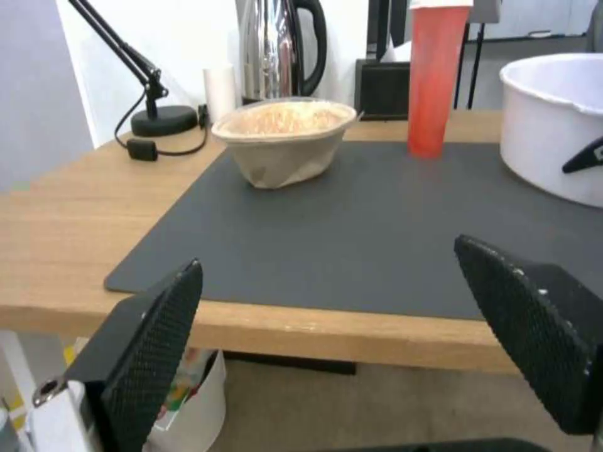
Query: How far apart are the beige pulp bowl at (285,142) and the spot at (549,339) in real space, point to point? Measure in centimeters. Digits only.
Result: 32.1
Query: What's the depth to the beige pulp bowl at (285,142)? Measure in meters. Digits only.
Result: 0.371
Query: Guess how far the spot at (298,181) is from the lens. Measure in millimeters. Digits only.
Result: 445
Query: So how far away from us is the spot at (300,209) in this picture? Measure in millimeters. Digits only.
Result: 385
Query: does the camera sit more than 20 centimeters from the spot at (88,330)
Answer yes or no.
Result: Yes.
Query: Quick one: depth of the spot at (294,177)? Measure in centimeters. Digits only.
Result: 43.2
